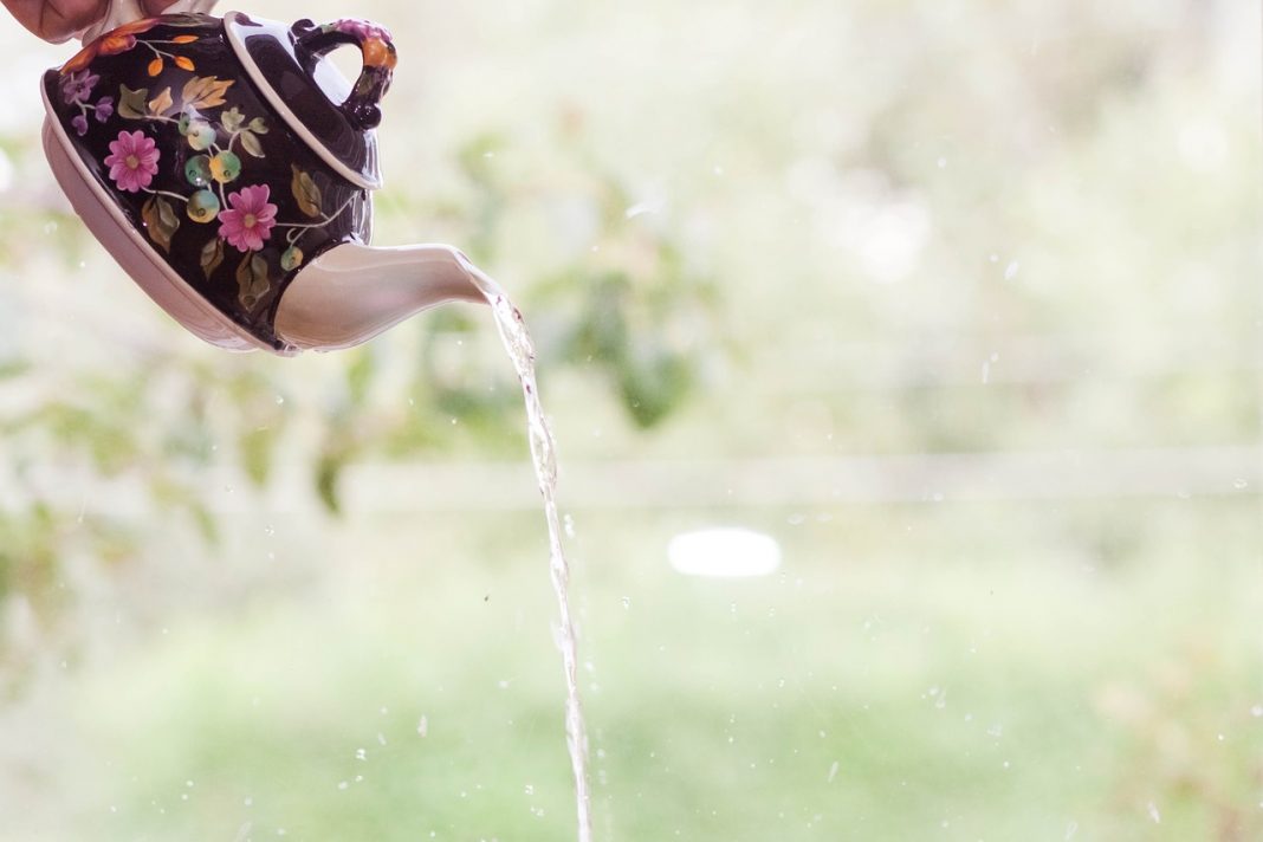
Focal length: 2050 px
[INFO] the teapot lid maximum length: 0.098 m
[INFO] the teapot spout maximum length: 0.089 m
[INFO] the teapot body breadth: 0.146 m
[INFO] estimated width of the teapot spout: 0.040 m
